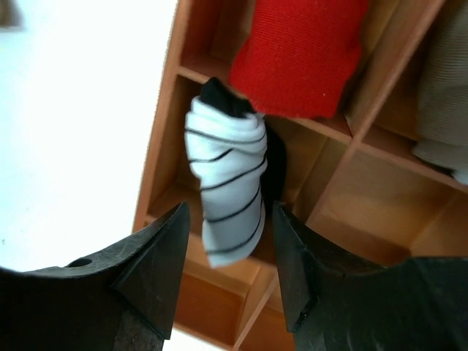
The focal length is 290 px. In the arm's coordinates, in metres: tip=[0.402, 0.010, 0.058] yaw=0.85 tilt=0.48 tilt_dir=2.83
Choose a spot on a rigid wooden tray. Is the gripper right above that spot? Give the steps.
Rigid wooden tray: at (164, 124)
Going straight down, the gripper lands at: (229, 209)
Error right in the image ≈ -0.030 m
Error up in the image ≈ 0.044 m
Image right, in the arm's axes = (cos(yaw), sin(yaw)) = (cos(0.85), sin(0.85)) = (0.660, 0.751)
Image up, in the arm's axes = (-sin(yaw), cos(yaw)) = (-0.751, 0.660)
Move = error right * image right + error up * image up = -0.030 * (0.660, 0.751) + 0.044 * (-0.751, 0.660) = (-0.053, 0.007) m
Goal = tip + move = (0.402, 0.010) + (-0.053, 0.007) = (0.349, 0.017) m
Length of the move = sqrt((-0.053)^2 + 0.007^2) = 0.053 m
Lined up (within 0.02 m)? 0.053 >= 0.02, so no
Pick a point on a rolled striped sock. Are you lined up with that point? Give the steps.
Rolled striped sock: at (228, 183)
Going straight down, the gripper lands at: (229, 209)
Error right in the image ≈ 0.001 m
Error up in the image ≈ 0.017 m
Image right, in the arm's axes = (cos(yaw), sin(yaw)) = (cos(0.85), sin(0.85)) = (0.660, 0.751)
Image up, in the arm's axes = (-sin(yaw), cos(yaw)) = (-0.751, 0.660)
Move = error right * image right + error up * image up = 0.001 * (0.660, 0.751) + 0.017 * (-0.751, 0.660) = (-0.012, 0.012) m
Goal = tip + move = (0.402, 0.010) + (-0.012, 0.012) = (0.390, 0.022) m
Length of the move = sqrt((-0.012)^2 + 0.012^2) = 0.017 m
Lined up (within 0.02 m)? 0.017 < 0.02, so yes
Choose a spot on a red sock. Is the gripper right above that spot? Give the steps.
Red sock: at (300, 51)
Going straight down, the gripper lands at: (229, 209)
Error right in the image ≈ 0.031 m
Error up in the image ≈ 0.077 m
Image right, in the arm's axes = (cos(yaw), sin(yaw)) = (cos(0.85), sin(0.85)) = (0.660, 0.751)
Image up, in the arm's axes = (-sin(yaw), cos(yaw)) = (-0.751, 0.660)
Move = error right * image right + error up * image up = 0.031 * (0.660, 0.751) + 0.077 * (-0.751, 0.660) = (-0.037, 0.074) m
Goal = tip + move = (0.402, 0.010) + (-0.037, 0.074) = (0.365, 0.084) m
Length of the move = sqrt((-0.037)^2 + 0.074^2) = 0.083 m
Lined up (within 0.02 m)? 0.083 >= 0.02, so no
